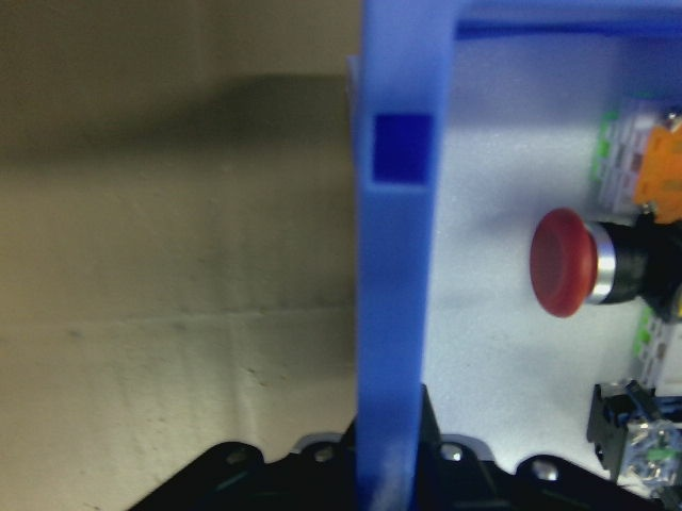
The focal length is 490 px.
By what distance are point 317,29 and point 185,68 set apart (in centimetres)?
6.6

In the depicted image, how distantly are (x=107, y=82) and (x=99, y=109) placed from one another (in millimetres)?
13

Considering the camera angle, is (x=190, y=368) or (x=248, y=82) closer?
(x=248, y=82)

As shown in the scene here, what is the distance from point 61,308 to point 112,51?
0.470 feet

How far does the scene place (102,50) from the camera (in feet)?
0.751

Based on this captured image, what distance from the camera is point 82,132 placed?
24.2 cm

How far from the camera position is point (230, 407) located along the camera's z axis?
12.67 inches

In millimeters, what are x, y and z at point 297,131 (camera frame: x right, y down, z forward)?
(-25, -65, 256)

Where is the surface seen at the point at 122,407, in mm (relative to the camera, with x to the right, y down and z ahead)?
(-141, 95, 310)

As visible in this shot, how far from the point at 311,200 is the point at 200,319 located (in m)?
0.098

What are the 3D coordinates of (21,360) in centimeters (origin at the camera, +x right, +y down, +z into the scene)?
(-18.9, 6.1, 28.7)

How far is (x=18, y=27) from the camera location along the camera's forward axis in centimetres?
22.0

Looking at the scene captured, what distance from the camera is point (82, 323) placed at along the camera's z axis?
0.283m

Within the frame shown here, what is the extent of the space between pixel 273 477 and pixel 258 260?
18.7 cm

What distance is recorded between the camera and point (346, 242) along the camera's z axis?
285 mm

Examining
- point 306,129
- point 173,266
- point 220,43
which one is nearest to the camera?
point 220,43

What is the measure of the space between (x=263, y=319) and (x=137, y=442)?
123mm

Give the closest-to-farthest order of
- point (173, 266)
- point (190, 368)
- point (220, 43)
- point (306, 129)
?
point (220, 43) → point (306, 129) → point (173, 266) → point (190, 368)

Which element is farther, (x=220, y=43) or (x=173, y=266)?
(x=173, y=266)

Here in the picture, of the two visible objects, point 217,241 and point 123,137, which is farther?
point 217,241

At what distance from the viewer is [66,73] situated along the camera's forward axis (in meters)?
0.231

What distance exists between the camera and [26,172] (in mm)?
246

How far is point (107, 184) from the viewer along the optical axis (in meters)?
0.254
